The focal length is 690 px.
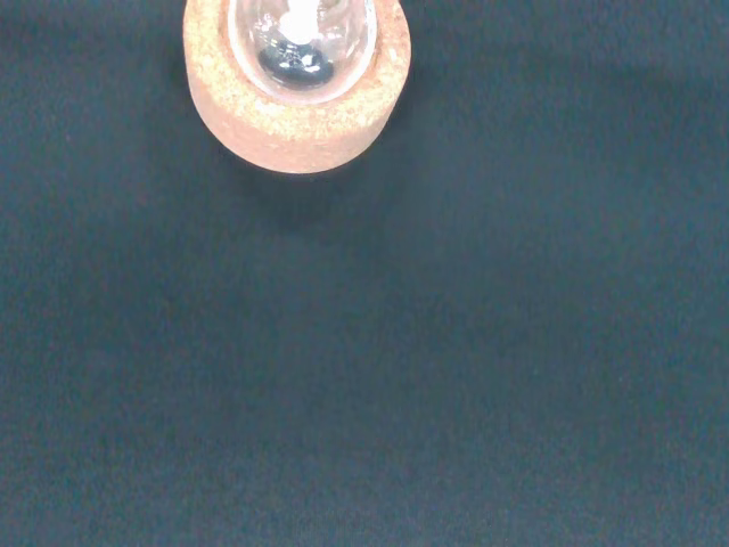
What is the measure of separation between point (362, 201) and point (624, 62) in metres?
0.133

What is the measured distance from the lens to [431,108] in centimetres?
27.6

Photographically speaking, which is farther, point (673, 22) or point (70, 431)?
point (673, 22)

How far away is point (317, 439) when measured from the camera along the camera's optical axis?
23.9 centimetres

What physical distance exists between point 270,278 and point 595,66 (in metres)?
0.165

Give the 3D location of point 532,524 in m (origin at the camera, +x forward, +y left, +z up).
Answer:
(0.247, -0.058, -0.088)

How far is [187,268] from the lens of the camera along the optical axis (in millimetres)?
244

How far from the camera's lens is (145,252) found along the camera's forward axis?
243mm

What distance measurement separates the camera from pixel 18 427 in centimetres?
22.3

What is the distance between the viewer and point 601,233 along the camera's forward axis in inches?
10.95

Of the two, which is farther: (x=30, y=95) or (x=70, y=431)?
(x=30, y=95)

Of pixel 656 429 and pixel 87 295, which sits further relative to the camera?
pixel 656 429

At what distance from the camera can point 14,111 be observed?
0.805 ft

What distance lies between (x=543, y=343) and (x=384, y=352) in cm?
6.2

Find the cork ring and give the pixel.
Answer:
[297, 108]

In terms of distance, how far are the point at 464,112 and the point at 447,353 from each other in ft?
0.320

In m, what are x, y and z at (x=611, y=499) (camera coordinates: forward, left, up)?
(0.254, -0.088, -0.082)

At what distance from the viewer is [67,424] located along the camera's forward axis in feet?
0.741
